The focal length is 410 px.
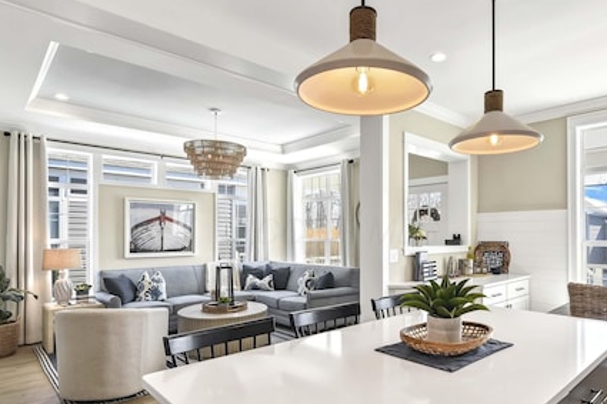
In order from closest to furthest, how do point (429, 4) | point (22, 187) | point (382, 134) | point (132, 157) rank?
point (429, 4) → point (382, 134) → point (22, 187) → point (132, 157)

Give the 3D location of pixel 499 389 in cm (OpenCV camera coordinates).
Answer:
(57, 54, 109)

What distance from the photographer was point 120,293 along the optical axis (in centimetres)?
541

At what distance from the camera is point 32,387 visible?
3.72 metres

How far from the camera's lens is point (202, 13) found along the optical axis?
104 inches

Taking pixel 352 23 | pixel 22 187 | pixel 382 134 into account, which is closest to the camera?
pixel 352 23

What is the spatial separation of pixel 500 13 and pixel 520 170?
2.40 meters

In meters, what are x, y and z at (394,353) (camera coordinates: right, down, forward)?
(0.35, 0.58, 1.48)

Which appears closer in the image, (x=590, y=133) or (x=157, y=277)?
(x=590, y=133)

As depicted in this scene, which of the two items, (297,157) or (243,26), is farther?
(297,157)

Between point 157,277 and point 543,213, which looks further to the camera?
point 157,277

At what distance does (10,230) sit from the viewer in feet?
17.0

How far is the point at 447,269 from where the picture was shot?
4.29 meters

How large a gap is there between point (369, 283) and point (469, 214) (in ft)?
5.81

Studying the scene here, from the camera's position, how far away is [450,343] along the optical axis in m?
1.41

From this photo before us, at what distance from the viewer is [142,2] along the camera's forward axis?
2427 mm

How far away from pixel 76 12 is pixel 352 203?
4.71 metres

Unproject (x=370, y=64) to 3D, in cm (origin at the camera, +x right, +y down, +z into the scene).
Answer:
(20, -39, 118)

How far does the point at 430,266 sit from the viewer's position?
3.84 m

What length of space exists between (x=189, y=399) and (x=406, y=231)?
2.97 m

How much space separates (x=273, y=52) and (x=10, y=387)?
365cm

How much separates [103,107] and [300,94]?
4.23 metres

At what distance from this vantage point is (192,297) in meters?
5.75
